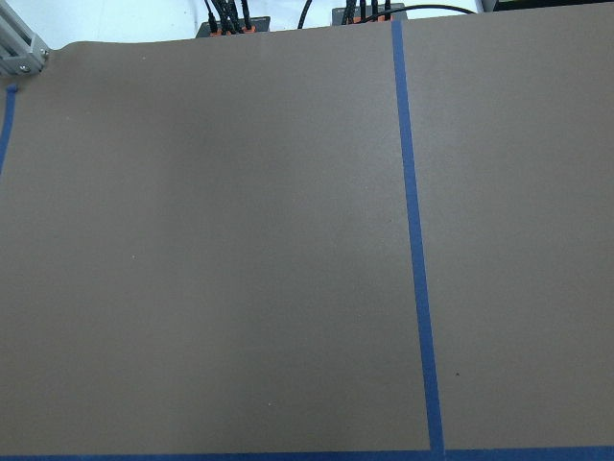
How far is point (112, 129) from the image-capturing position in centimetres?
43.9

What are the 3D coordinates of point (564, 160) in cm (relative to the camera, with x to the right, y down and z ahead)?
(22.5, -5.9, 38.6)

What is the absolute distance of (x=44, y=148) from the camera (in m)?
0.44

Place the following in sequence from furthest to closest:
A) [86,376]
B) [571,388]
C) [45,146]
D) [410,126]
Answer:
[45,146] > [410,126] > [86,376] > [571,388]

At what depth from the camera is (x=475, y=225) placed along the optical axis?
0.38m

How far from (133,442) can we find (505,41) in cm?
48.7

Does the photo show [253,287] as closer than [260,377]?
No

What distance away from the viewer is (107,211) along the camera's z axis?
1.345 ft

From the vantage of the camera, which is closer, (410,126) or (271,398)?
(271,398)

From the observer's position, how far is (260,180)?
40.7cm

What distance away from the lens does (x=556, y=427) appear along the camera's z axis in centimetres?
32.0

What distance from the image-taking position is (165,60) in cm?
46.0

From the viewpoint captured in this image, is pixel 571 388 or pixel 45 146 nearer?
pixel 571 388

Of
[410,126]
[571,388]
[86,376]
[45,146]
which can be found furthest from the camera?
[45,146]

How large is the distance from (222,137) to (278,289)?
0.522ft

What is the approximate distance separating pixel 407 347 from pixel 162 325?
20.1 cm

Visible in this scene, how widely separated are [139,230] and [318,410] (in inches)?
8.66

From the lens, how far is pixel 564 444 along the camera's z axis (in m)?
0.32

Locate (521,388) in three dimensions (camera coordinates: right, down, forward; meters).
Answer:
(0.160, 0.119, 0.331)

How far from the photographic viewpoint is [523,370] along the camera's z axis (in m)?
0.34

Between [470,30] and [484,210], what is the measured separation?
0.19m

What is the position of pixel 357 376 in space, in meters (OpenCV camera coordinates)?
(0.039, 0.115, 0.344)

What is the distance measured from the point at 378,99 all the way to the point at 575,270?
22.6cm
